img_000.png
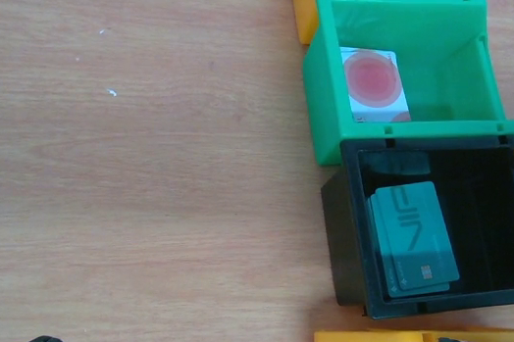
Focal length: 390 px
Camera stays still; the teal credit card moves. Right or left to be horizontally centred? left
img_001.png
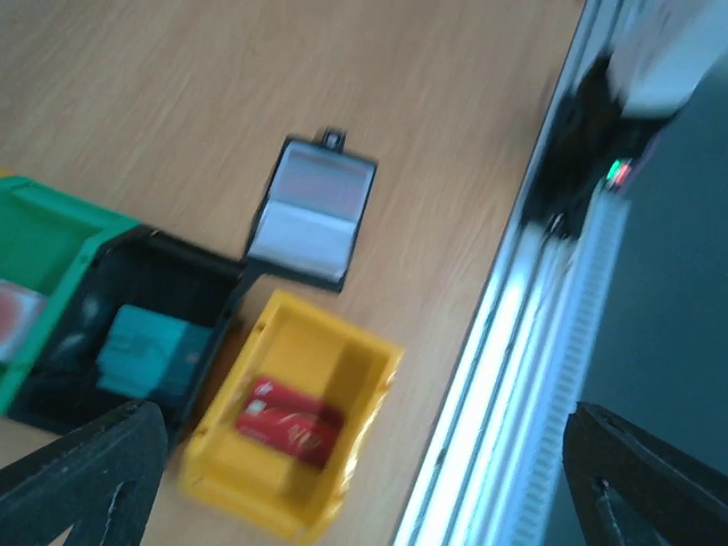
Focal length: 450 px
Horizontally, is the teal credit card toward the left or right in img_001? left
